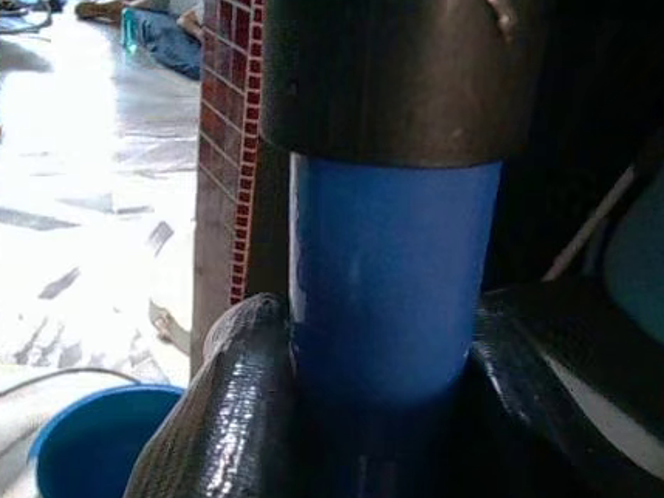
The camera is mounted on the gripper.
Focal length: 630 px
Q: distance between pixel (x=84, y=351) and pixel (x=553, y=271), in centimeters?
93.9
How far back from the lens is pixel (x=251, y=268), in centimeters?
91.0
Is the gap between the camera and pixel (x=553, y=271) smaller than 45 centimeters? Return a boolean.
False
